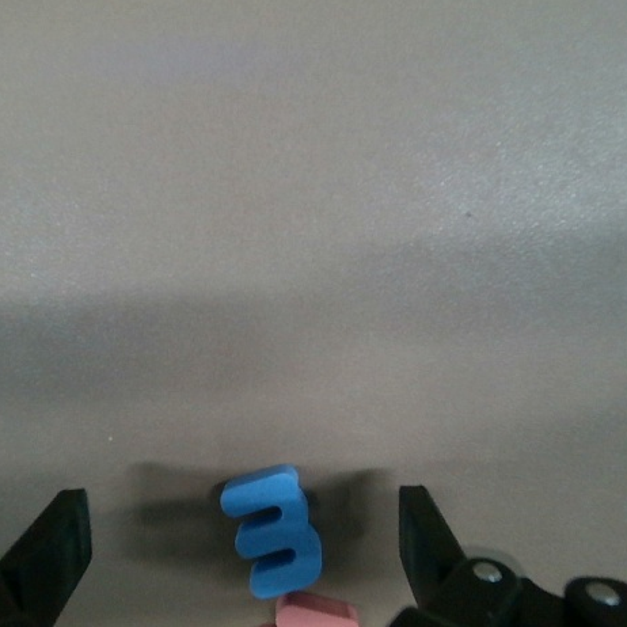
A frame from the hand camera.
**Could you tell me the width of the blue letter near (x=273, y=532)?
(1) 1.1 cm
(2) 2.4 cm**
2

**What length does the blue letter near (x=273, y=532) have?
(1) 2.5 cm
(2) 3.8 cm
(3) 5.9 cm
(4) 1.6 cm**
2

